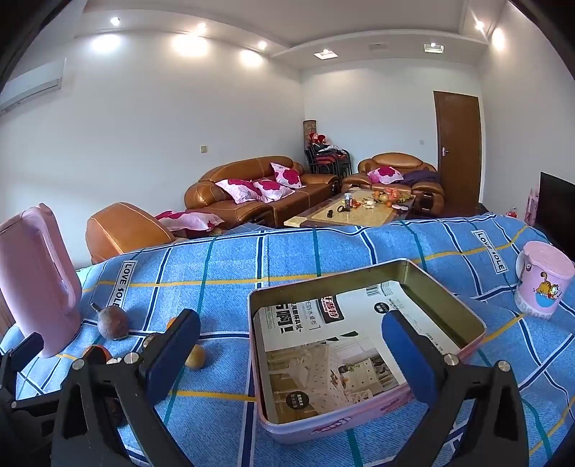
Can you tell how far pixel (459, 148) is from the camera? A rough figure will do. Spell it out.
Nine feet.

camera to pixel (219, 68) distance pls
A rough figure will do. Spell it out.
Seven feet.

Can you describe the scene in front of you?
You are facing a table covered with a striped blue cloth, with an open rectangular container in the middle, a pink pitcher on the left and a pink mug on the right. Some small round objects lie on the cloth near your left gripper. Behind the table is a living room with brown sofas, pink and white cushions, a low wooden table and a brown door.

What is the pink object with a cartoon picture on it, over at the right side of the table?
A mug

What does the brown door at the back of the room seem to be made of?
Wood

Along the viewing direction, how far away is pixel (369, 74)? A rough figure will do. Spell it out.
Ten feet.

